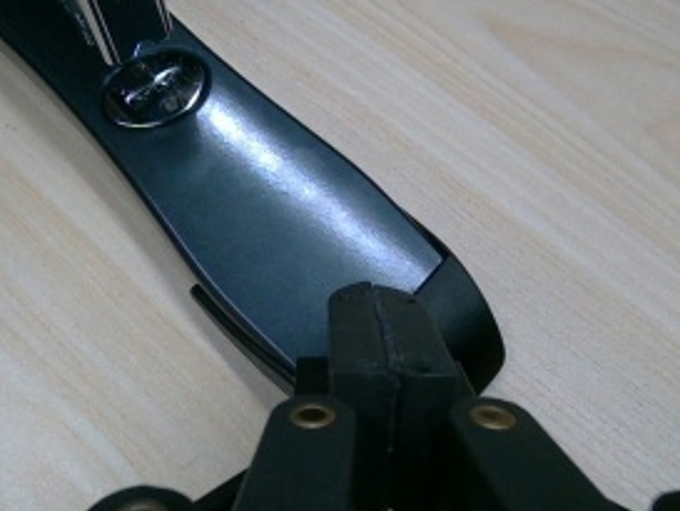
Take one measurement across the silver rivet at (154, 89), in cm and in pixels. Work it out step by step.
Actual span: about 2.6 cm
Opposite edges: (106, 102), (207, 75)
Span in pixels = sqrt((207 - 106)^2 + (102 - 75)^2) = 105 px
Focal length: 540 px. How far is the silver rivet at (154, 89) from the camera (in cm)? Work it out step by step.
Depth = focal length * actual span / span in pixels = 540 * 2.6 / 105 = 13.4 cm
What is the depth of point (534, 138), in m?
0.15
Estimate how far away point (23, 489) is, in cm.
11.6
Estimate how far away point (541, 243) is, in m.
0.14
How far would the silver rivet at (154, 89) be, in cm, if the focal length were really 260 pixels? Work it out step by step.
Depth = focal length * actual span / span in pixels = 260 * 2.6 / 105 = 6.4 cm
